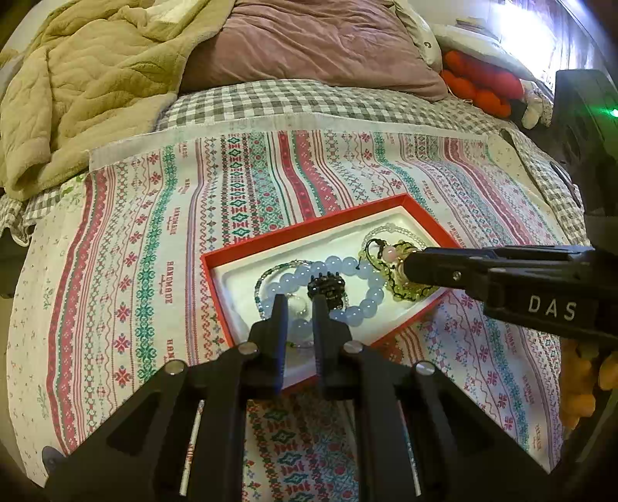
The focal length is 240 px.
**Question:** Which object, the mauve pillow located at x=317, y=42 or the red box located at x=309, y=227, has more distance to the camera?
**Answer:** That's the mauve pillow.

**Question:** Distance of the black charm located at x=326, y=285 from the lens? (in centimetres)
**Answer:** About 14.3 cm from the camera.

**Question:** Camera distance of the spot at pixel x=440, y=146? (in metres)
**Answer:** Roughly 0.365 m from the viewpoint.

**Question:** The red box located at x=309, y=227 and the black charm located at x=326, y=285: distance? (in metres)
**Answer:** Somewhere around 0.046 m.

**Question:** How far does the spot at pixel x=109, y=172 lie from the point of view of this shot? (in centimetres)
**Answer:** About 25.4 cm from the camera.

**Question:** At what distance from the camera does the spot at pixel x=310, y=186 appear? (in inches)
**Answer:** The spot at pixel x=310, y=186 sits about 10.6 in away.

